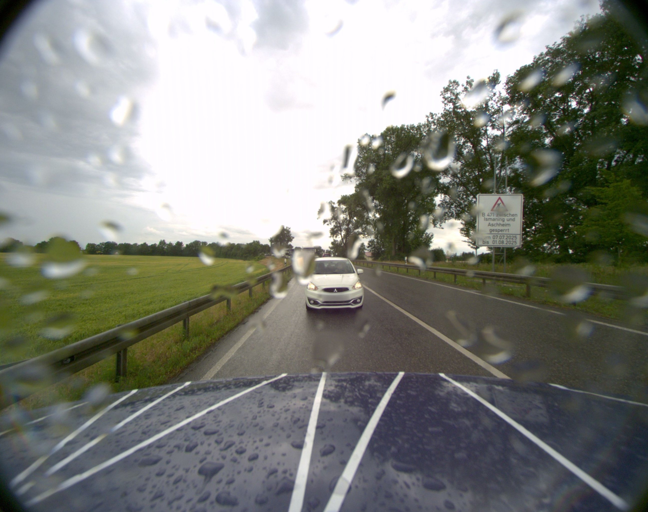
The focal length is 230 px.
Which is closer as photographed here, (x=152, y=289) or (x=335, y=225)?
(x=152, y=289)

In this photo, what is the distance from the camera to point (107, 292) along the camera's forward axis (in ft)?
51.3

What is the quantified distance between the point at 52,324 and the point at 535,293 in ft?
59.0

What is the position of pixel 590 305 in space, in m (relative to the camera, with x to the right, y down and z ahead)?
(8.04, 1.43, 6.89)

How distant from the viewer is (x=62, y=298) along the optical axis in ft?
44.3

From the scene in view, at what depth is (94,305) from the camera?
39.0 feet

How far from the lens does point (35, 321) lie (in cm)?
908

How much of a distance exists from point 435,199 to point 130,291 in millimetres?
65180

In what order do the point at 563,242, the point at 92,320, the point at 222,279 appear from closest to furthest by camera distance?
the point at 92,320
the point at 222,279
the point at 563,242

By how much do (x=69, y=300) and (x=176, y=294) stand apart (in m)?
5.16

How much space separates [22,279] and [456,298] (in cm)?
3784

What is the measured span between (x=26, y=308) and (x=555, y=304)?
21.7 meters

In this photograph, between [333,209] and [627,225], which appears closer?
[627,225]

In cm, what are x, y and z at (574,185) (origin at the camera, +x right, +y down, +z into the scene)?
(3105, -910, 2835)

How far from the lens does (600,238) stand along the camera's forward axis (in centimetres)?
1250

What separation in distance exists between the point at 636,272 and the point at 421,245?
20.1m

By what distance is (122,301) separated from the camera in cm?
1306

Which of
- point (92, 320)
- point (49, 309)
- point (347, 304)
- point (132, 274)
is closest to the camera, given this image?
point (347, 304)

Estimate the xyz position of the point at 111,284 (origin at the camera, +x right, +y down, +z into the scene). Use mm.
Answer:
(-18927, 2313, 20130)

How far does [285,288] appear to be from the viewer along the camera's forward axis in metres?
11.8

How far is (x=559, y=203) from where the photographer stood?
29.4 meters

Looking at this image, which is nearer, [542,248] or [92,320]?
[92,320]

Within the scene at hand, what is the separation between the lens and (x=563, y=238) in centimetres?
2901
